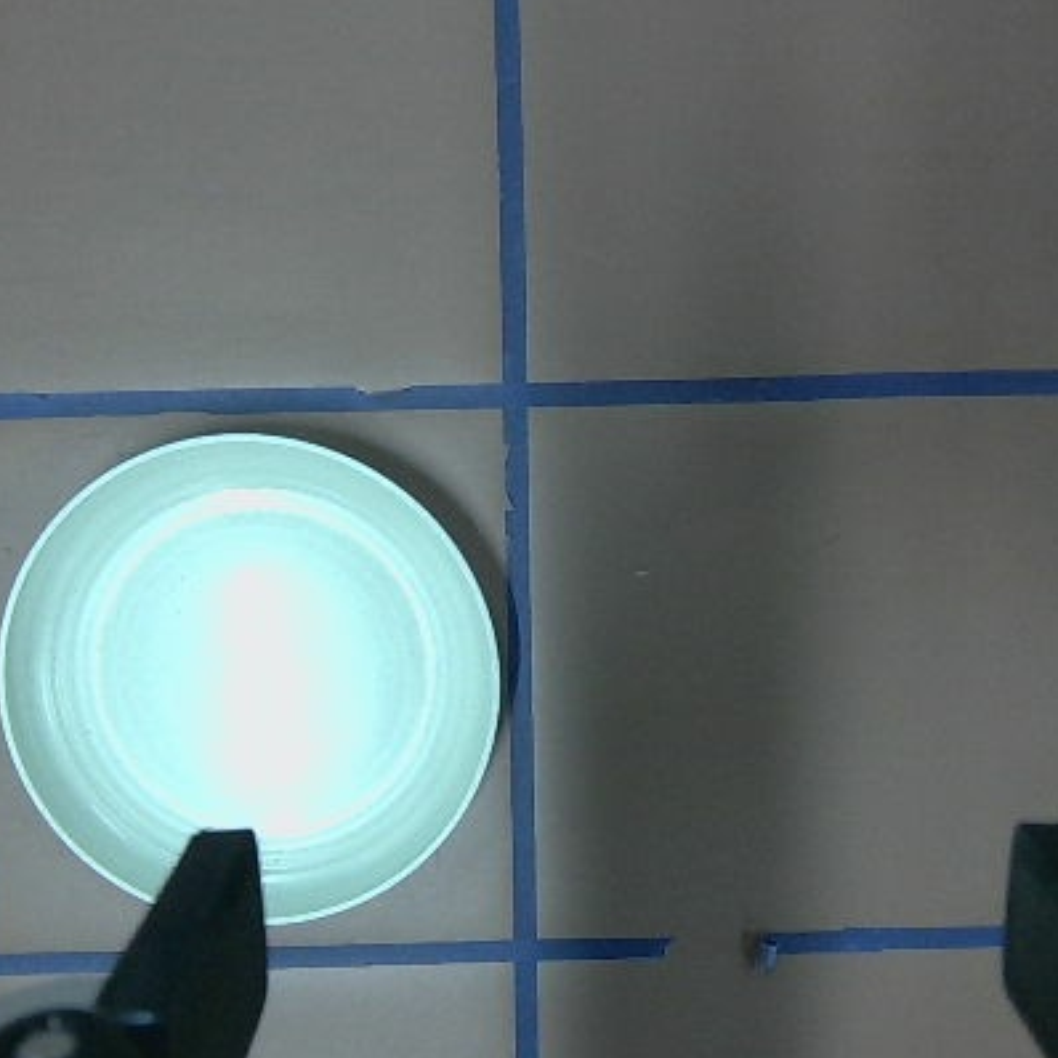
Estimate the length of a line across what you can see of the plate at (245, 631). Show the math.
True size ≈ 19.7 cm
Edge pixels: (4, 629), (495, 721)
Size in pixels = √((495 − 4)² + (721 − 629)²) = 500 px
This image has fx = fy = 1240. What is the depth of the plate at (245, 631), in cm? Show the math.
Distance = focal length × true size / size in pixels = 1240 × 19.7 / 500 = 48.9 cm
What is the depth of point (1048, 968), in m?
0.133
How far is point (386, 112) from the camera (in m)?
0.477
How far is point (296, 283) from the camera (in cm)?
48.6
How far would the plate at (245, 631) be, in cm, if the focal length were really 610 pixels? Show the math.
Distance = focal length × true size / size in pixels = 610 × 19.7 / 500 = 24.0 cm
